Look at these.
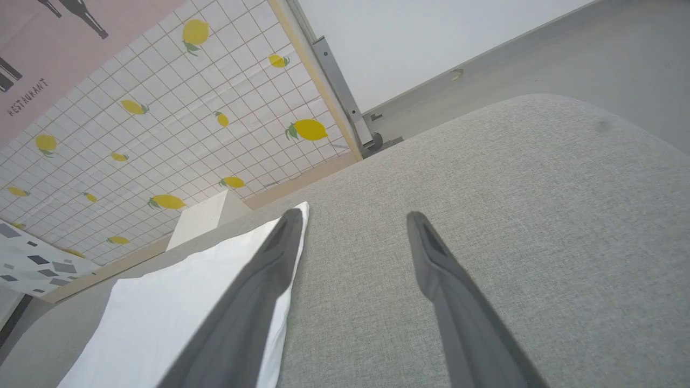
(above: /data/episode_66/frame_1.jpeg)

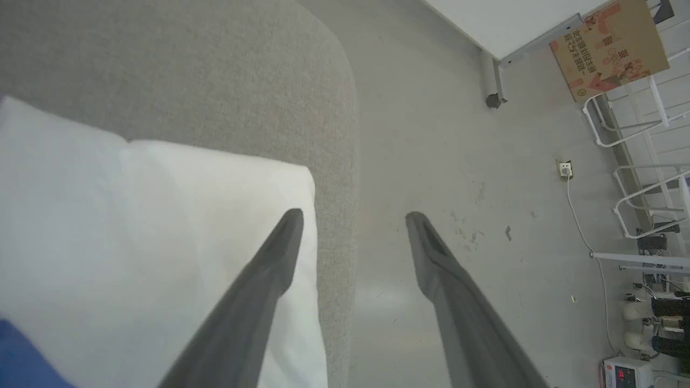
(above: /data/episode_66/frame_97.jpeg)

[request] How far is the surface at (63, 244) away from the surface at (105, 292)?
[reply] A straight line from the surface at (63, 244) to the surface at (105, 292) would be 3.0 cm long.
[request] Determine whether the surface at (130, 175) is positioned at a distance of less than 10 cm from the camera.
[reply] nope
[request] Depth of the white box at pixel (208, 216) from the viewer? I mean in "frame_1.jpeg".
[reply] The camera sees the white box at pixel (208, 216) at a depth of 89.2 cm.
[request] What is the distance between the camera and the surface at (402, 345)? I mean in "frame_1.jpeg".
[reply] The surface at (402, 345) sits 18.6 cm from the camera.
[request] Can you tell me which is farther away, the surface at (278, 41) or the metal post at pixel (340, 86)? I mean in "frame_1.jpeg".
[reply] Of the surface at (278, 41) and the metal post at pixel (340, 86), the camera is farther from the metal post at pixel (340, 86).
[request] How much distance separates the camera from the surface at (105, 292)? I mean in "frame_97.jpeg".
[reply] The z-distance from the camera to the surface at (105, 292) is 12.7 cm.
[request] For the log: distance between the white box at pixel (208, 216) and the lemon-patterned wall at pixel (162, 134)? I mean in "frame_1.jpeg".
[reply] The actual distance between the white box at pixel (208, 216) and the lemon-patterned wall at pixel (162, 134) is close to 28.8 cm.
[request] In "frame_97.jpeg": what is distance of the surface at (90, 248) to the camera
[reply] The range from the camera to the surface at (90, 248) is 12.7 cm.
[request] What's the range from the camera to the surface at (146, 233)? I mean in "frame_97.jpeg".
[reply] The distance from the camera to the surface at (146, 233) is 14.4 cm.
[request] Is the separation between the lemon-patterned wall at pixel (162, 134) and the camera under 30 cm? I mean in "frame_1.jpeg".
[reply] nope
